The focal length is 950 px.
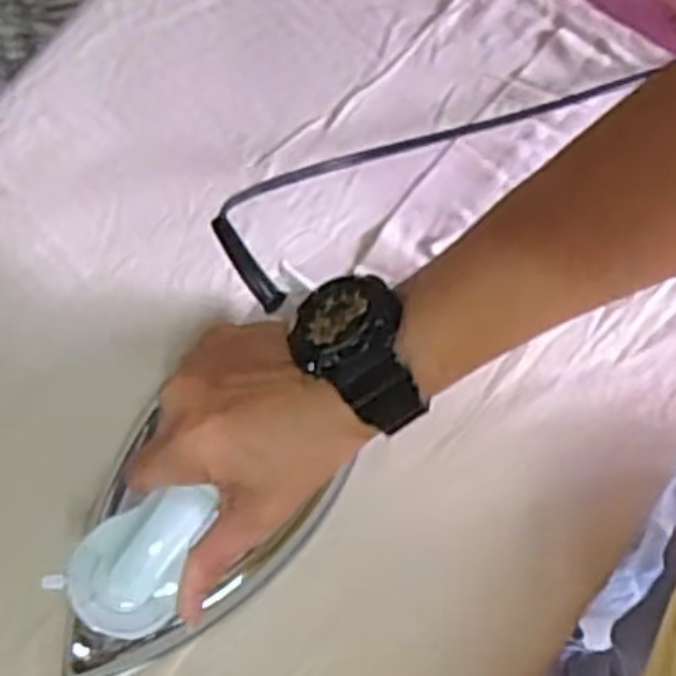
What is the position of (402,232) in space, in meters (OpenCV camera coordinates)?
(0.038, -0.062, 0.596)

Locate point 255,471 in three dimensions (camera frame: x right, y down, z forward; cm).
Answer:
(-3.6, 5.8, 40.5)

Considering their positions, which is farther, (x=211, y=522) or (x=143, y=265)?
(x=143, y=265)

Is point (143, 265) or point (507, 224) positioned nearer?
point (507, 224)

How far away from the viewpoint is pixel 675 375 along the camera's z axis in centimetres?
59.6

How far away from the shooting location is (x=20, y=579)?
19.69 inches

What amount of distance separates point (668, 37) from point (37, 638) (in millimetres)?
545

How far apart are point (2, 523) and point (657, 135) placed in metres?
0.376

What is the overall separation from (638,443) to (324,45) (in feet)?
1.034

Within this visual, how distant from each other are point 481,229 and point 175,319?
225 mm

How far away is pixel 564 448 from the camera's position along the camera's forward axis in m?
0.569

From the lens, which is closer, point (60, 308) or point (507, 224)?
point (507, 224)

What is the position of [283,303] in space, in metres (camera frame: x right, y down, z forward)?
(-0.029, -0.017, 0.498)

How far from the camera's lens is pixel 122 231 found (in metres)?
0.573

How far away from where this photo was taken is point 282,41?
2.053ft

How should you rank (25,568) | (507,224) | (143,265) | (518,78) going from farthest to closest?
(518,78), (143,265), (25,568), (507,224)

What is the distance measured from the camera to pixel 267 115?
2.004 ft

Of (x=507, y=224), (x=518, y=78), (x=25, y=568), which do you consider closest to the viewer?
(x=507, y=224)

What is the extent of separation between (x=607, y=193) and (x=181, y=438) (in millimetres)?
193

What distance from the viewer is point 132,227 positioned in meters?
0.574

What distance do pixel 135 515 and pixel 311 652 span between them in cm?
16.0

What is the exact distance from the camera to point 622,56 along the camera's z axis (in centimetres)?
65.0

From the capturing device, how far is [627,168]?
1.216 ft
